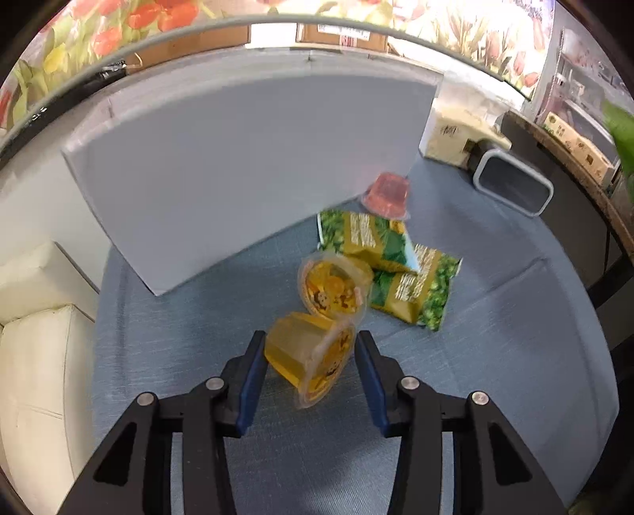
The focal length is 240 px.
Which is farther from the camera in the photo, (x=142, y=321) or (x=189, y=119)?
(x=142, y=321)

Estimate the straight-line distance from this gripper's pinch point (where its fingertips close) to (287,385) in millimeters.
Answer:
31

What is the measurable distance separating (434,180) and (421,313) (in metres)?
0.203

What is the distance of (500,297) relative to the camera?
168mm

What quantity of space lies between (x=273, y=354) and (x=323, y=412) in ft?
0.159

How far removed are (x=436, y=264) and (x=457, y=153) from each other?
0.768ft

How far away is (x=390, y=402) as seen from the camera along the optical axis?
0.071 metres

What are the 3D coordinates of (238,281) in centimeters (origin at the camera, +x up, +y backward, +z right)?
(-0.6, -16.1, -5.1)

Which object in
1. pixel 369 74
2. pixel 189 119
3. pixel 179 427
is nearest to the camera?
pixel 179 427

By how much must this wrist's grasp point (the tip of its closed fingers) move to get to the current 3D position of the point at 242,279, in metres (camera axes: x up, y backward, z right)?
(0.031, -0.032, -0.048)

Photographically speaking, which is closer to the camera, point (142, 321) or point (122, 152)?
point (122, 152)

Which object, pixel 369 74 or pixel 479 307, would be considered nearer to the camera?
pixel 369 74

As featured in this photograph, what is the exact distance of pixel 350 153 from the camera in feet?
0.556

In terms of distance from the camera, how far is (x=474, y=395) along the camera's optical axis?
0.211ft

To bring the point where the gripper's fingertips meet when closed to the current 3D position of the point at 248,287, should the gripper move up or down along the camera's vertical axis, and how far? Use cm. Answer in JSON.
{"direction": "up", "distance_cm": 2.5}

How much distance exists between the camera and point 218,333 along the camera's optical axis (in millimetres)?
139

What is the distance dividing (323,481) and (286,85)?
209 millimetres

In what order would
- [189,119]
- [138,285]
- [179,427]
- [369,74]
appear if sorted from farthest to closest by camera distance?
[138,285], [369,74], [189,119], [179,427]

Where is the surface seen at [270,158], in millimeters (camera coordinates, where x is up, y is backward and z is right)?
(67, -130, -25)

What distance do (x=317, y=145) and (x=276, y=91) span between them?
5.2 cm

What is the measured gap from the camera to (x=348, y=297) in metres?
0.128

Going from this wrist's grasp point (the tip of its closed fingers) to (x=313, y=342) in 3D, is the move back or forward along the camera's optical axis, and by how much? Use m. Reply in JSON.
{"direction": "back", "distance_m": 0.030}

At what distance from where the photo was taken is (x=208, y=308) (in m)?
0.148

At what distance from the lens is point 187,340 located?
134mm

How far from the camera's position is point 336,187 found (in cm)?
19.1

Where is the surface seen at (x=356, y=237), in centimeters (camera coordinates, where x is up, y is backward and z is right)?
(2.4, -15.7, 2.8)

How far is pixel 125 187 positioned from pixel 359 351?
0.134 m
